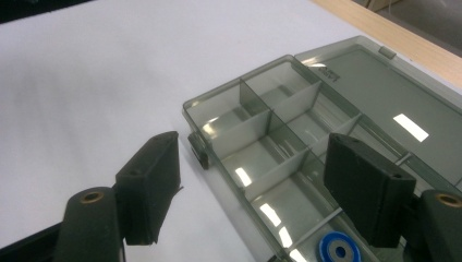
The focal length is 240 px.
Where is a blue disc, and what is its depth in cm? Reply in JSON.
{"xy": [339, 250], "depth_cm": 17.9}
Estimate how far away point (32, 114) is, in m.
0.27
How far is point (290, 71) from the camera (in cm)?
26.8
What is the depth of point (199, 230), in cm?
19.3
